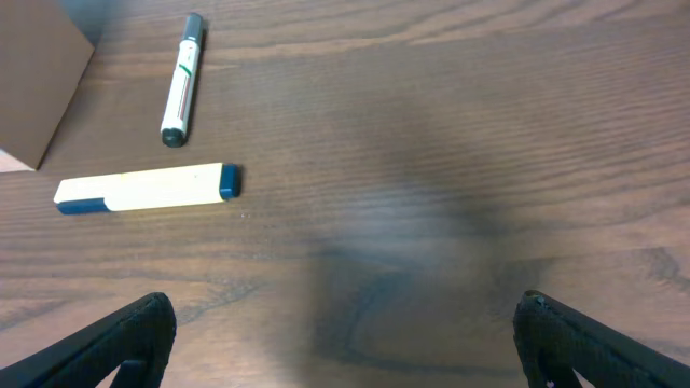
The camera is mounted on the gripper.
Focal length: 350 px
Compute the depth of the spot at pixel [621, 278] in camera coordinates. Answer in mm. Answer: 176 mm
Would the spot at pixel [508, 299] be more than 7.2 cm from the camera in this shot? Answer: yes
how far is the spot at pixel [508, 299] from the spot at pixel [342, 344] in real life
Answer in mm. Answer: 87 mm
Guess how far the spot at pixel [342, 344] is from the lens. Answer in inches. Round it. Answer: 7 in
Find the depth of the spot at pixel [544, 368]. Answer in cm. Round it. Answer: 8 cm
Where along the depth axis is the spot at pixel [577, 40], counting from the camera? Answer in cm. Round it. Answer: 26 cm
